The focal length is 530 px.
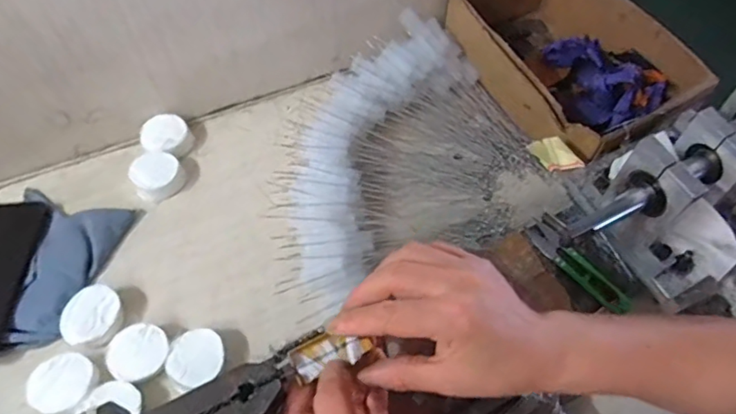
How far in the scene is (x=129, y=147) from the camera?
61.6 cm

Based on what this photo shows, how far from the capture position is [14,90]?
1.698 ft

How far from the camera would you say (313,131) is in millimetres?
551

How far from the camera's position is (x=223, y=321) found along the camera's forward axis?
509 millimetres

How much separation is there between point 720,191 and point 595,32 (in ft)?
1.157

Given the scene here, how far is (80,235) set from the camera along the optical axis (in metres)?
0.530

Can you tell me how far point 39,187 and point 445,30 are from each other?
1.589 feet

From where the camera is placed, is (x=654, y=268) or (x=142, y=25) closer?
(x=654, y=268)

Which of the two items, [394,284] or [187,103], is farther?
[187,103]

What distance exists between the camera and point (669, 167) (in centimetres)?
38.7

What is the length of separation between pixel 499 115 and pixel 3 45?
19.25 inches

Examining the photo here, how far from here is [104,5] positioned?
49.6 centimetres

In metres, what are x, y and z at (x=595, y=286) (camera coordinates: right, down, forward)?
(0.211, 0.074, 0.473)

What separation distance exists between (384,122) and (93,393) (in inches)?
14.51

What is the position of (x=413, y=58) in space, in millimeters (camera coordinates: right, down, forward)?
(53, -170, 601)

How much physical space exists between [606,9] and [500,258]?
1.313 ft

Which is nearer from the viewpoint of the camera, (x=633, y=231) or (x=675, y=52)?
(x=633, y=231)

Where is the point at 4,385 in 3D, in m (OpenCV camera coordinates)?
(-0.304, 0.150, 0.482)

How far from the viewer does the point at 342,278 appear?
0.487 meters

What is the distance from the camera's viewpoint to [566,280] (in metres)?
0.481

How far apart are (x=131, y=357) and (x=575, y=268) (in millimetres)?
397

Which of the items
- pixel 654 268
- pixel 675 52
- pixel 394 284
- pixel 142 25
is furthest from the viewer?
pixel 675 52

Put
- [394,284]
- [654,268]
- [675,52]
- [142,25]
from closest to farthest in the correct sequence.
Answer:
[394,284] < [654,268] < [142,25] < [675,52]
